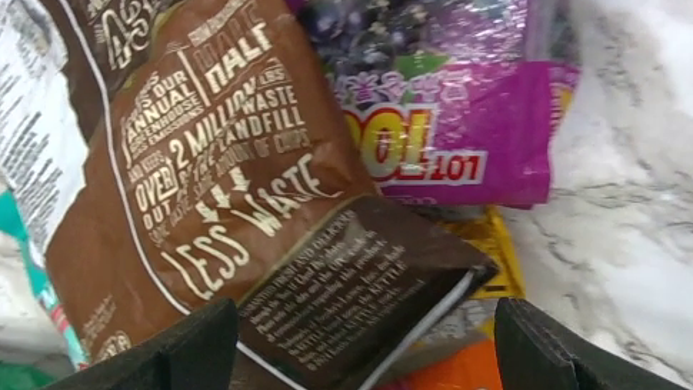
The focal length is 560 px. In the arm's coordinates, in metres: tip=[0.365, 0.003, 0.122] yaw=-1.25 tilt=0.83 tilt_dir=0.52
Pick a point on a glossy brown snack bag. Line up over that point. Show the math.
Glossy brown snack bag: at (162, 120)
Going straight down, the gripper lands at: (374, 299)
Offset right in the image ≈ -0.074 m
Offset up in the image ≈ 0.054 m
Image right, in the arm's axes = (cos(yaw), sin(yaw)) = (cos(-1.25), sin(-1.25)) = (0.315, -0.949)
Image up, in the arm's axes = (-sin(yaw), cos(yaw)) = (0.949, 0.315)
Move = offset right × image right + offset up × image up = -0.074 × (0.315, -0.949) + 0.054 × (0.949, 0.315) = (0.028, 0.087) m
Target = tip + move = (0.365, 0.003) + (0.028, 0.087) = (0.393, 0.090) m
Length of the move = √(0.028² + 0.087²) = 0.091 m
Lined up already (within 0.02 m)? 0.091 ≥ 0.02, so no
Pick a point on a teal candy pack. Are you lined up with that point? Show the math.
Teal candy pack: at (3, 215)
Going straight down, the gripper lands at: (374, 299)
Offset right in the image ≈ -0.209 m
Offset up in the image ≈ 0.021 m
Image right, in the arm's axes = (cos(yaw), sin(yaw)) = (cos(-1.25), sin(-1.25)) = (0.315, -0.949)
Image up, in the arm's axes = (-sin(yaw), cos(yaw)) = (0.949, 0.315)
Move = offset right × image right + offset up × image up = -0.209 × (0.315, -0.949) + 0.021 × (0.949, 0.315) = (-0.046, 0.205) m
Target = tip + move = (0.365, 0.003) + (-0.046, 0.205) = (0.319, 0.208) m
Length of the move = √((-0.046)² + 0.205²) = 0.210 m
Lined up (within 0.02 m)? 0.210 ≥ 0.02, so no
